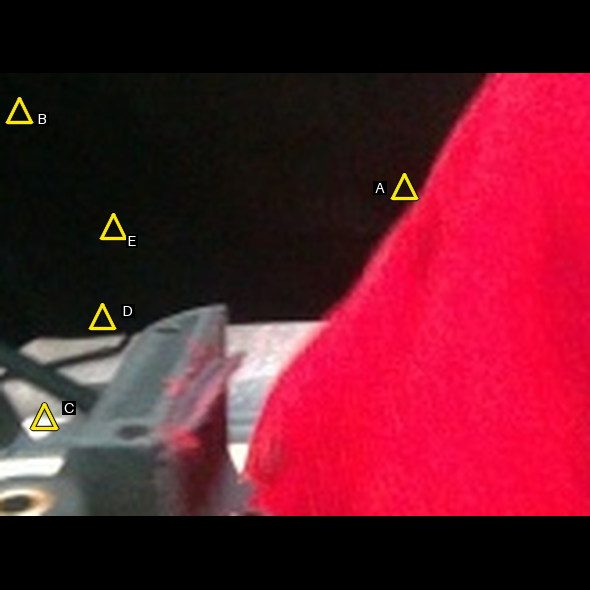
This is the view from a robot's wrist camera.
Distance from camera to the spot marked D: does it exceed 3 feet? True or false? true
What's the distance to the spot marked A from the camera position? 4.0 feet, roughly.
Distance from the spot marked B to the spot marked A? It comes to 2.2 feet.
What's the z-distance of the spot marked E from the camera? It's about 4.7 feet away.
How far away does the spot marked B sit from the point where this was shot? Maybe 4.4 feet.
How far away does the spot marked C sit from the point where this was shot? Roughly 5.5 feet.
